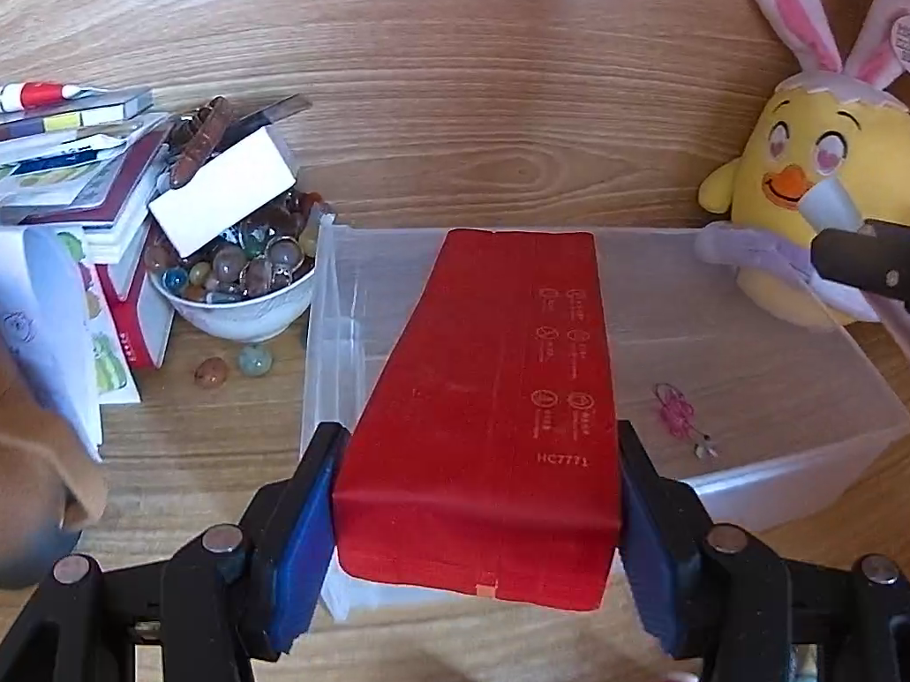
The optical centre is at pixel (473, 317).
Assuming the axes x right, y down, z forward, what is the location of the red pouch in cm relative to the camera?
(0.0, 3.2, 9.4)
